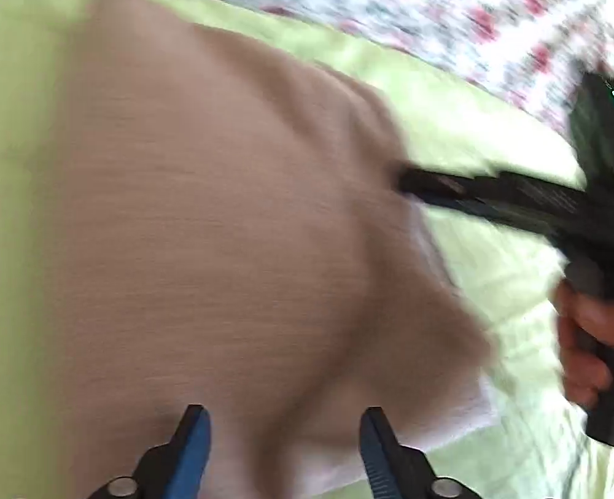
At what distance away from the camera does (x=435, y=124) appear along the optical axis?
1.158ft

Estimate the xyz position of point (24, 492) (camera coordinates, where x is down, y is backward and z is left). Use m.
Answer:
(0.095, -0.099, 0.118)

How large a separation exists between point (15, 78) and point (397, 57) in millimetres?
330

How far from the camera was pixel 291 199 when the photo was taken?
19.7cm

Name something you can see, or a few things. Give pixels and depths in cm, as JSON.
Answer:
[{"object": "beige garment", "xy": [218, 248], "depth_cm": 16.8}]

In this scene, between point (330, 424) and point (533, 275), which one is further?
point (533, 275)

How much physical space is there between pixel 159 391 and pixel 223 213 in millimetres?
86

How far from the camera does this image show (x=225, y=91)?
206 mm

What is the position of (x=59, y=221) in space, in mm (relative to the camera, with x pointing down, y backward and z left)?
(-18, -148, 113)

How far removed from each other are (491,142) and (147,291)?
1.363 ft

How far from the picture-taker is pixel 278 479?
0.142 metres

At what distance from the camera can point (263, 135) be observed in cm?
20.5

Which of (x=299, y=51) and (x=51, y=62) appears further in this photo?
(x=299, y=51)

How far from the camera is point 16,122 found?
16.9cm

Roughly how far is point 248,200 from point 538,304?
35.6 cm

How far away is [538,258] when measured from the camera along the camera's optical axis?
409 millimetres

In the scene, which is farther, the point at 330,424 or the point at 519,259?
the point at 519,259

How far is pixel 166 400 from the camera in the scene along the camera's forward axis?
0.440 ft
